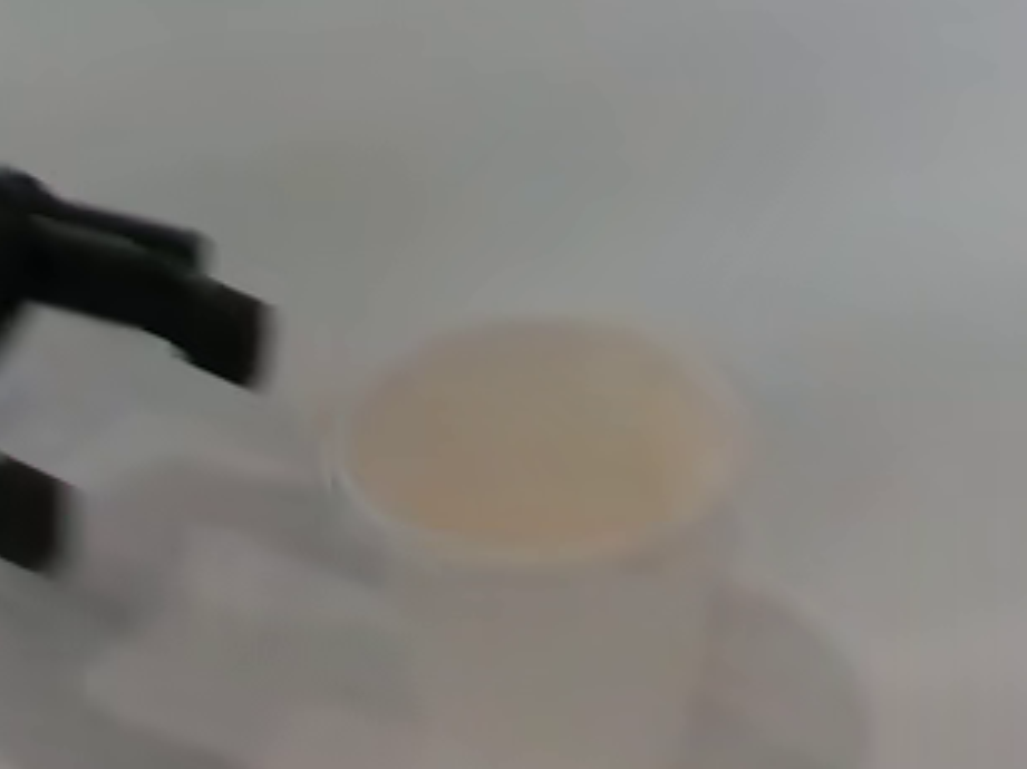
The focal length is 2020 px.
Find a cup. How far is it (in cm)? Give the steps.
Pixel: (540, 466)
Edges: (411, 629), (724, 502)
Size in the image = √((724 − 411)² + (629 − 502)²) = 338 px
True size ≈ 6.6 cm
Distance = focal length × true size / size in the image = 2020 × 6.6 / 338 = 39.4 cm
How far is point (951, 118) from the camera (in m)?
0.60
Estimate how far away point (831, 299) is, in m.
0.54
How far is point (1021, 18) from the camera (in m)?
0.65
